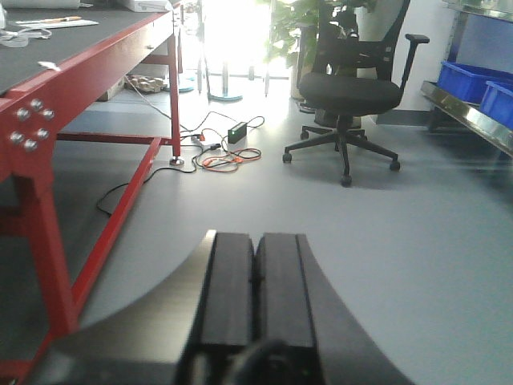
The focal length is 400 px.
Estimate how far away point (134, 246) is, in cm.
147.0
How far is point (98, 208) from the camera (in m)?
1.663
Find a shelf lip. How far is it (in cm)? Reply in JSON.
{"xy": [498, 134], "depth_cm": 188.8}
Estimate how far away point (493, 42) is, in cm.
260.2
